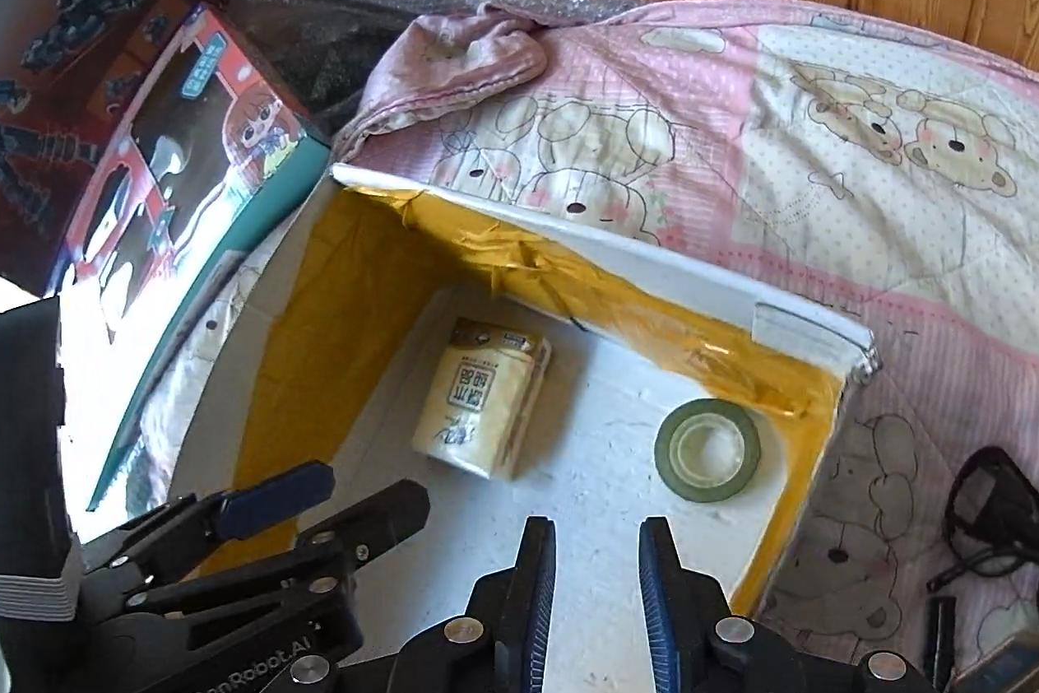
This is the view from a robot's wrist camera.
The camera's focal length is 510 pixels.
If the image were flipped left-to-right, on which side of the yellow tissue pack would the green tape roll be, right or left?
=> left
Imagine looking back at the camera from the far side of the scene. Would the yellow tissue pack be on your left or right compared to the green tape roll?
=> right
